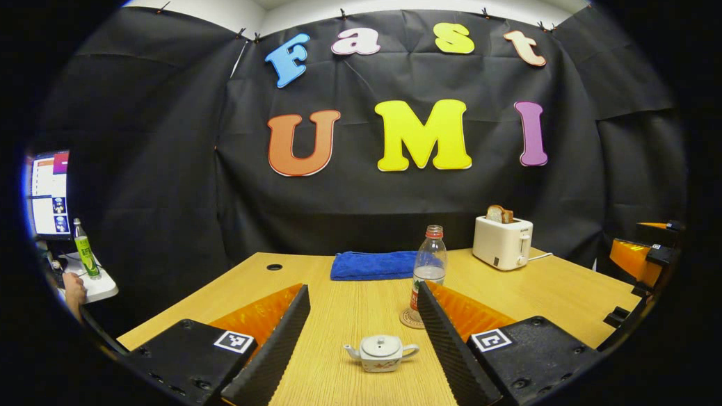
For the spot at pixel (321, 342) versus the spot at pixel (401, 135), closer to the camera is the spot at pixel (321, 342).
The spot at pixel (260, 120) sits 0.83 meters from the camera.
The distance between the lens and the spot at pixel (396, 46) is 0.74 meters.
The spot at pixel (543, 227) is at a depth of 0.66 meters.
